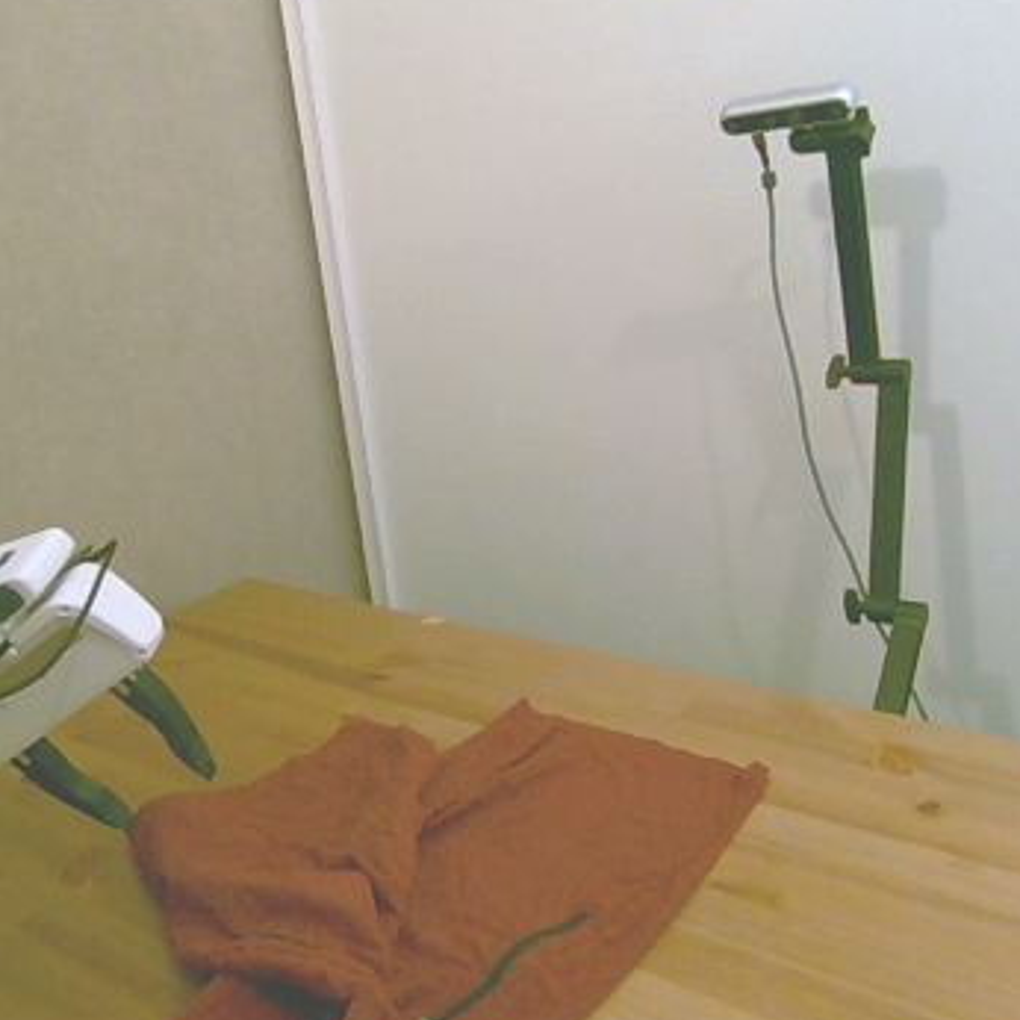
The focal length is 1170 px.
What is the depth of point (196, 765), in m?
0.80
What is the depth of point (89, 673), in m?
0.77
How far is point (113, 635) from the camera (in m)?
0.75
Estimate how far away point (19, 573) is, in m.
0.73
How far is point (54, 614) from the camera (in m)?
0.75
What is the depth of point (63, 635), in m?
0.76
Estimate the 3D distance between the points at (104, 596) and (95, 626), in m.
0.02
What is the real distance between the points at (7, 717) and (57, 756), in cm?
5.1
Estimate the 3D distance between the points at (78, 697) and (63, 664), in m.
0.03
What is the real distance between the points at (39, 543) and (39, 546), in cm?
0.5
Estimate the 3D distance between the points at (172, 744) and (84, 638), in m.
0.10
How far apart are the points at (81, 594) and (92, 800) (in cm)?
18.3
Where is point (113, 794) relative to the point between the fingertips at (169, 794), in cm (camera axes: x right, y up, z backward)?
-4.4, -0.4, -1.4
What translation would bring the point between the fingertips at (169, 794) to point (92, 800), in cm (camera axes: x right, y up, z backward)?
-5.5, -0.4, 0.1
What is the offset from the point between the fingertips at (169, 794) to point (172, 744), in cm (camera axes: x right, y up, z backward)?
1.0, 4.5, 3.7
